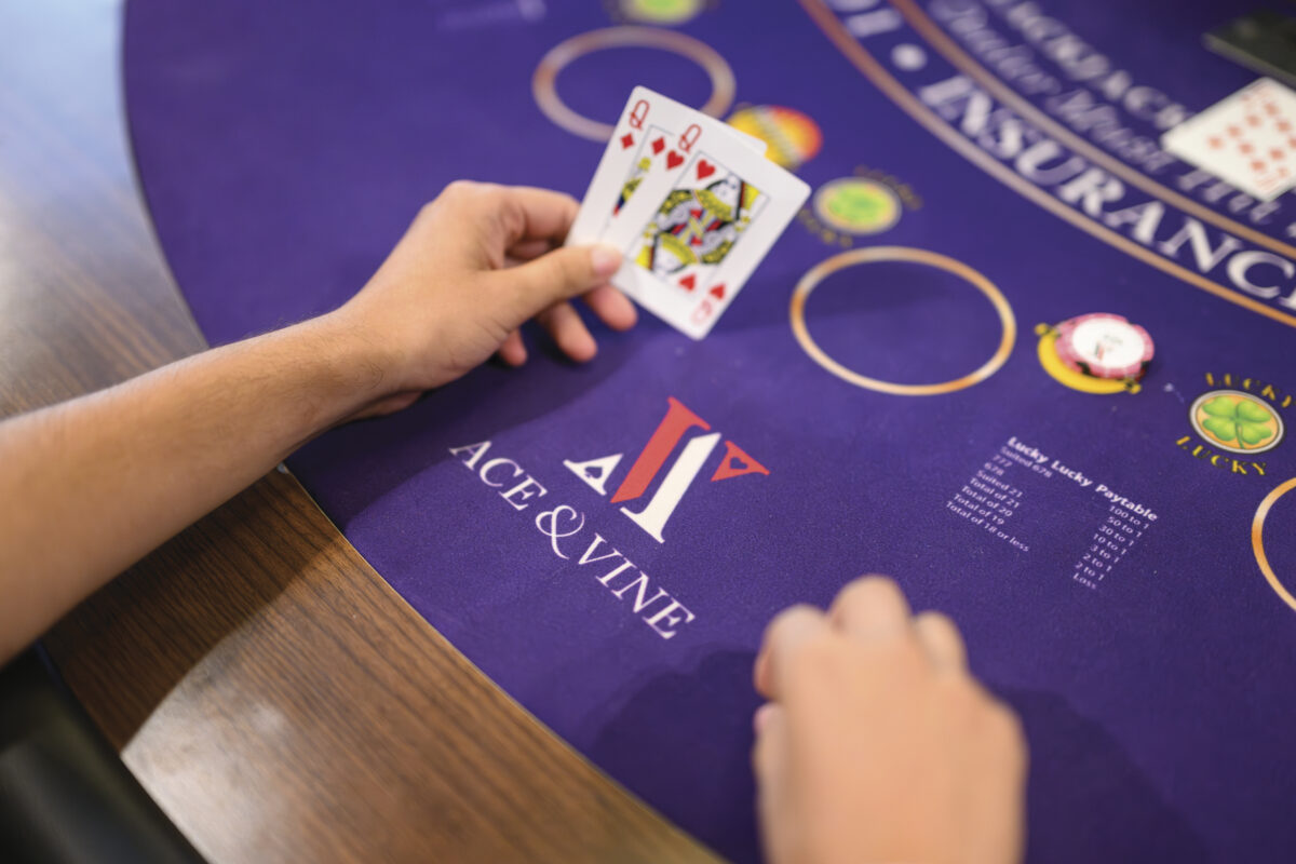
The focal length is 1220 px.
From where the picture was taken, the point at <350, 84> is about 642 mm away.
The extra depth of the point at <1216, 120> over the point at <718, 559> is 144 mm.
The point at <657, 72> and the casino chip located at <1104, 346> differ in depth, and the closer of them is the casino chip located at <1104, 346>.
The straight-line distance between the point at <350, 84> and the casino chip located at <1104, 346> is 401 mm.
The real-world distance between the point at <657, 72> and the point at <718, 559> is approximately 304 mm.
